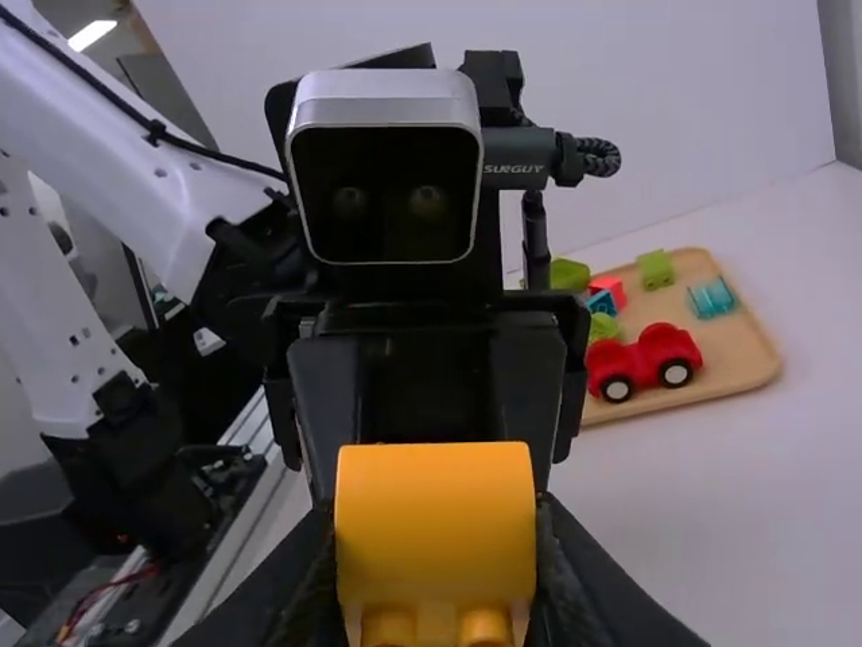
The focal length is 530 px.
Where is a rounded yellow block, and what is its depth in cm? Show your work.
Pixel: (435, 519)
Edges: (337, 544), (535, 544)
Span in the image = 535 - 337 = 198 px
Real span: about 3.0 cm
Distance from the camera = focal length * real span / span in the image = 530 * 3.0 / 198 = 8.0 cm
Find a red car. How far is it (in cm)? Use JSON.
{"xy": [663, 357], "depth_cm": 43.0}
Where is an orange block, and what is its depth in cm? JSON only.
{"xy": [612, 283], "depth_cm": 57.4}
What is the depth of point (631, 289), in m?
0.60
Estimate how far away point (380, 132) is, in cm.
11.4
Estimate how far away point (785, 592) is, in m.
0.27
